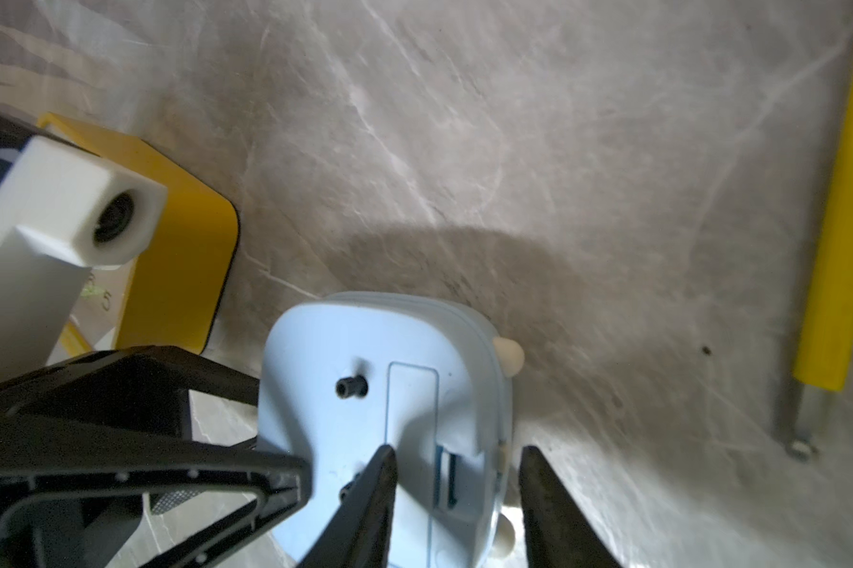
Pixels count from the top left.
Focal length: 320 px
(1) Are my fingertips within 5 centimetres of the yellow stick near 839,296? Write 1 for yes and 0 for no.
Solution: 0
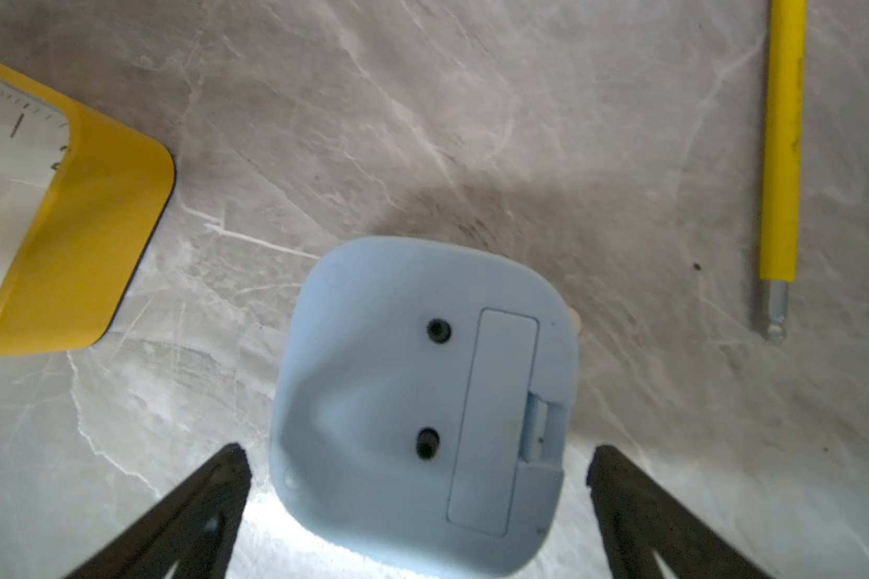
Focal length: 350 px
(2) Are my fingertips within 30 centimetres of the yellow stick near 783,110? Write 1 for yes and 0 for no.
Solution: 1
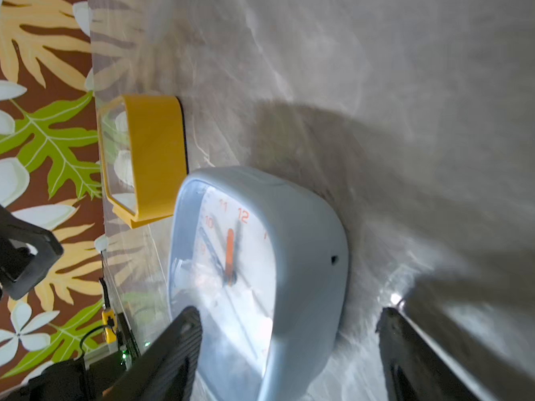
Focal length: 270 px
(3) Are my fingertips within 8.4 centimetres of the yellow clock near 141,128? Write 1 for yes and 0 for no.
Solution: 0
